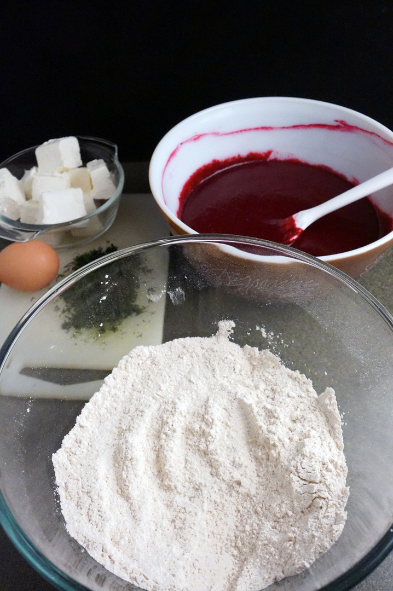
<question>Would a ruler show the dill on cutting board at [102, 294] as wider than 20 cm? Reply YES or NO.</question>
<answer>NO.</answer>
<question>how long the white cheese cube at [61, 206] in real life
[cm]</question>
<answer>Around 4.3 cm, longest side.</answer>
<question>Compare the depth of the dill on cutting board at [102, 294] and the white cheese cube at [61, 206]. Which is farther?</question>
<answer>I'd go with the white cheese cube.</answer>
